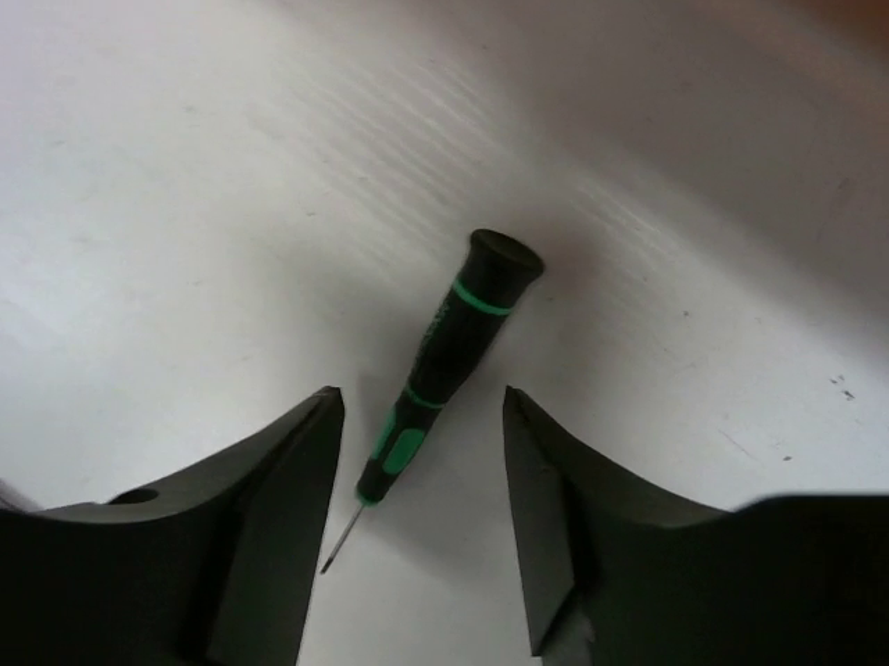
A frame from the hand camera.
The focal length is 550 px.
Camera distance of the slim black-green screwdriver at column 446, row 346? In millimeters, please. It's roughly 138 millimeters from the lens.
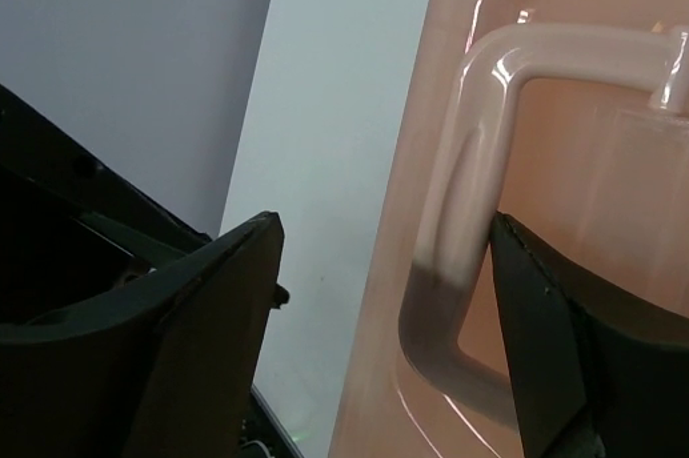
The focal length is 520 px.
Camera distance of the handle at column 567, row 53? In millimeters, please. It's roughly 135 millimeters from the lens.
